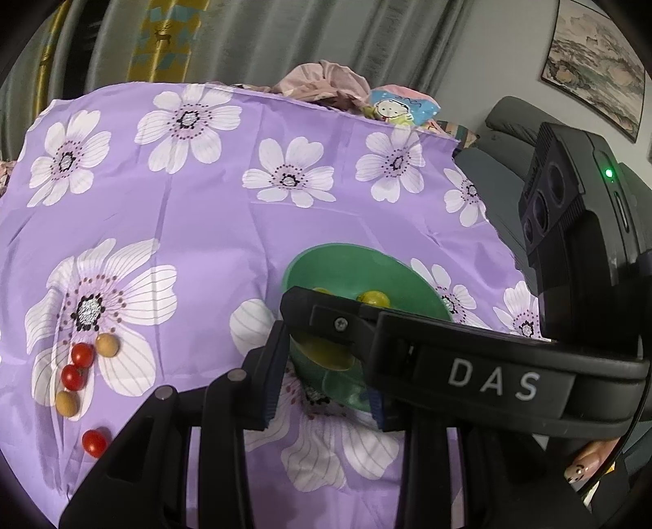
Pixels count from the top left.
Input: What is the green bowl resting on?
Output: The green bowl is resting on the purple cloth.
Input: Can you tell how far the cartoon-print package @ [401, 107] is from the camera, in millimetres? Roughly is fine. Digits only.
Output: 602
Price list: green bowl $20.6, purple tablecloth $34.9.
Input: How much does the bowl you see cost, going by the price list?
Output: $20.6
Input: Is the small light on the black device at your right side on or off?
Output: On, glowing green
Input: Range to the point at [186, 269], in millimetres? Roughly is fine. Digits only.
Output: 272
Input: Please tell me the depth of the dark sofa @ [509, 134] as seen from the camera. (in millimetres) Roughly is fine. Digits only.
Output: 702
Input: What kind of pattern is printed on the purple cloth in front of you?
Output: Floral
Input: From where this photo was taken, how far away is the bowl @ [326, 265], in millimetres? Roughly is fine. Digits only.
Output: 315
